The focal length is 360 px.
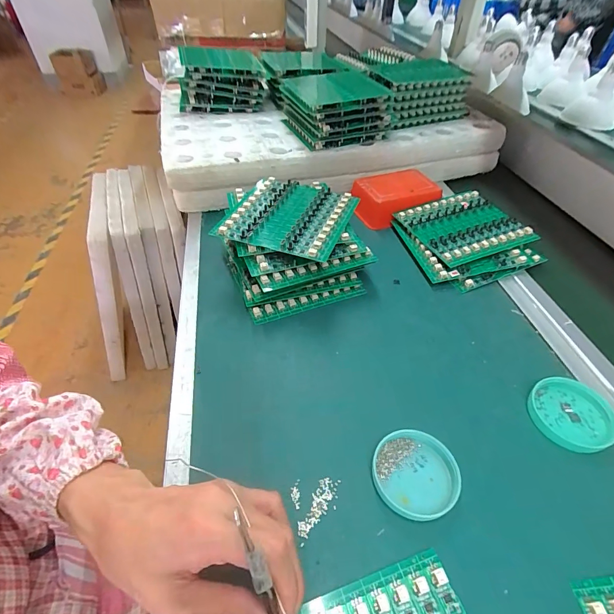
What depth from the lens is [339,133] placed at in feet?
1.824

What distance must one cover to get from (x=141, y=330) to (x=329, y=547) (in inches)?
39.43

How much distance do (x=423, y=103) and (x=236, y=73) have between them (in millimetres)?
323

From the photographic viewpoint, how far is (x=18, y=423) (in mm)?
265

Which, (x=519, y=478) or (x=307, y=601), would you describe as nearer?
(x=307, y=601)

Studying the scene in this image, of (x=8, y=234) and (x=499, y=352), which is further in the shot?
(x=8, y=234)

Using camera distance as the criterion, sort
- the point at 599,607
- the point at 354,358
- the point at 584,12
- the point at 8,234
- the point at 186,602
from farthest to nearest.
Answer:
the point at 8,234 > the point at 584,12 > the point at 354,358 > the point at 599,607 > the point at 186,602

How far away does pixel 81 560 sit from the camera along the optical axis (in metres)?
0.323

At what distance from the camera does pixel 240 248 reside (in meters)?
0.392

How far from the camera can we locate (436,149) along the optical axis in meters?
0.596

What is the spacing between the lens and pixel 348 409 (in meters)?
0.325

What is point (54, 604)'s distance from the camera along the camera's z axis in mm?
284

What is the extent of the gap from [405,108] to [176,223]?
1.947 feet

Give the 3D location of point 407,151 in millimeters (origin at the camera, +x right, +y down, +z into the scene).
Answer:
(164, -253, 589)

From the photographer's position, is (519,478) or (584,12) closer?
(519,478)

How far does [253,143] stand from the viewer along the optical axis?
567mm

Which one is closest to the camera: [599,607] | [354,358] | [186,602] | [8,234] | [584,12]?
[186,602]

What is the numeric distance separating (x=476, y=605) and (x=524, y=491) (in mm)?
92

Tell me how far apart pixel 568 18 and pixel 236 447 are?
2073 millimetres

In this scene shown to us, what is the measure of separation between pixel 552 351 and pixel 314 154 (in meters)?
0.408

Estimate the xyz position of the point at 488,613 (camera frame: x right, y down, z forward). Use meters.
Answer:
(0.115, 0.195, 0.227)

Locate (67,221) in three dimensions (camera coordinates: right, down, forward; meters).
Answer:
(-1.340, -0.476, 2.004)

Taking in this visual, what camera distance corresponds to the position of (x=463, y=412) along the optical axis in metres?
0.323
